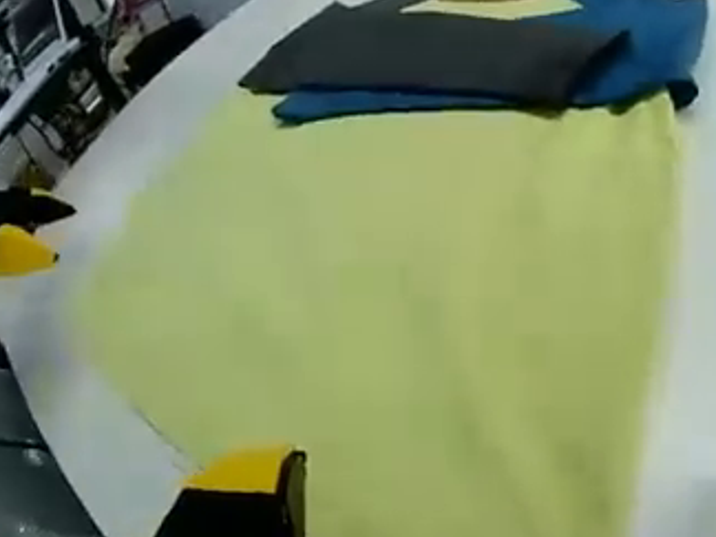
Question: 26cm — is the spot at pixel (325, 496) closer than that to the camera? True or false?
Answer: True

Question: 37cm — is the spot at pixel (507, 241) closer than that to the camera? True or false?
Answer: True

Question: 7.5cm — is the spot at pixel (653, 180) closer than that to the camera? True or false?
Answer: False

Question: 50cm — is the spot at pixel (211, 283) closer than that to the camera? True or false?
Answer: True

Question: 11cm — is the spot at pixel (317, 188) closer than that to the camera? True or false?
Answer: False

